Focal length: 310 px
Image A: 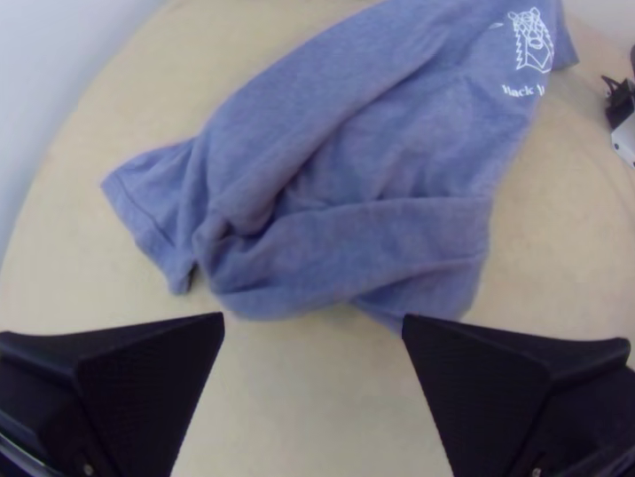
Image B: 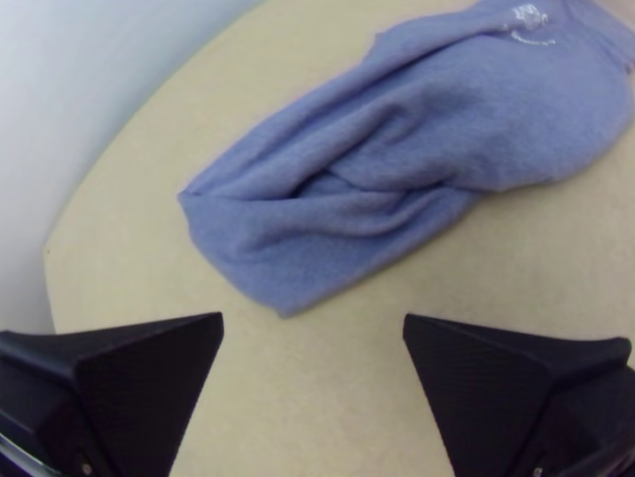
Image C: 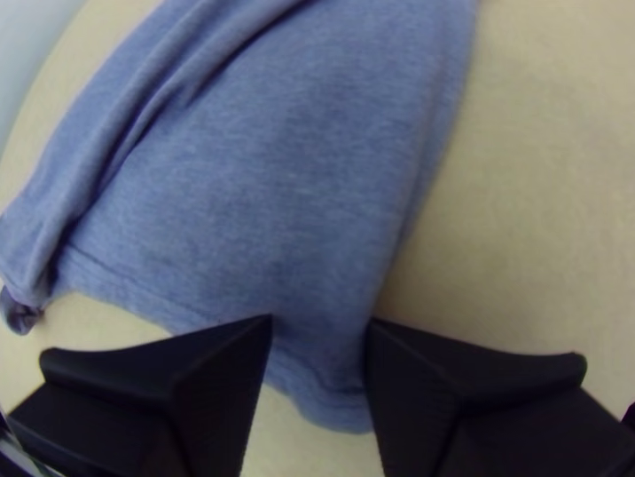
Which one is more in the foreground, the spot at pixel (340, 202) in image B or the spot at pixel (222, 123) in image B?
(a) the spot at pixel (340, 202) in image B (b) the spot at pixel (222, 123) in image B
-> a
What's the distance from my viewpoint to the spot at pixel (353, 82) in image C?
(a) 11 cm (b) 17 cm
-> a
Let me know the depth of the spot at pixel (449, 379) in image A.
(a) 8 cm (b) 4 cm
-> a
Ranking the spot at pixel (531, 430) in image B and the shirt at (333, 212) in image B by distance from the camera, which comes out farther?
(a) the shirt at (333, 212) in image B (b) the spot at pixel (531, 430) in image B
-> a
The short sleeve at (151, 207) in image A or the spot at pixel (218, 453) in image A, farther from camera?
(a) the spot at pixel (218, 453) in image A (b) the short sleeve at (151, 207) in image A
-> b
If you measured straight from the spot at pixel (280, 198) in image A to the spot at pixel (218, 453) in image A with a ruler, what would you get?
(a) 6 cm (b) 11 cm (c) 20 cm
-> c
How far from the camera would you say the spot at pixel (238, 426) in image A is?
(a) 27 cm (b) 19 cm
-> b
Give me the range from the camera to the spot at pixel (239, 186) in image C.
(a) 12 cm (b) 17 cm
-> a
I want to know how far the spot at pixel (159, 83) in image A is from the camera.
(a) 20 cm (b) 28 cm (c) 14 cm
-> b
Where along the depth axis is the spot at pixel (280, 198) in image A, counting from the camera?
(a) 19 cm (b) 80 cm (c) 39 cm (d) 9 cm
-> a
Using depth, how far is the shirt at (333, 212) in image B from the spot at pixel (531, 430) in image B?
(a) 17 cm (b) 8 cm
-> a
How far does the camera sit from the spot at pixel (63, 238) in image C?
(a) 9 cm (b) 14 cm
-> b
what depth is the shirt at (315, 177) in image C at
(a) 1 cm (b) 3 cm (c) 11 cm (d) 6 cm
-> c
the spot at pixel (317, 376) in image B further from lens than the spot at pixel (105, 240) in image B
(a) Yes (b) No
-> b
